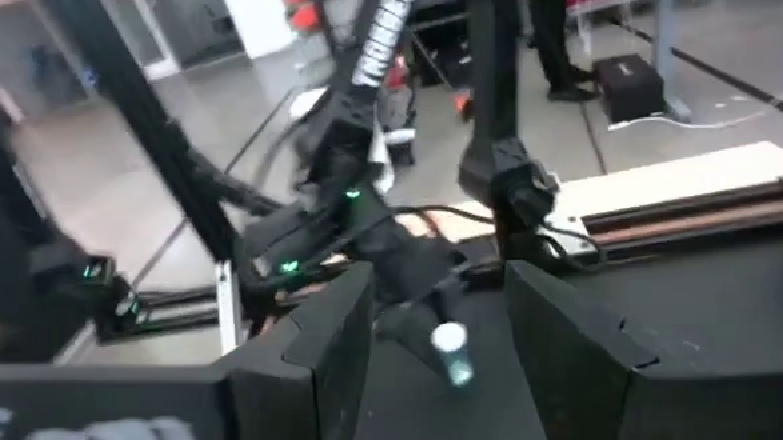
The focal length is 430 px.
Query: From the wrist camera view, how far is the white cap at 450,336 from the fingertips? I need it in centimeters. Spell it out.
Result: twenty-nine centimetres
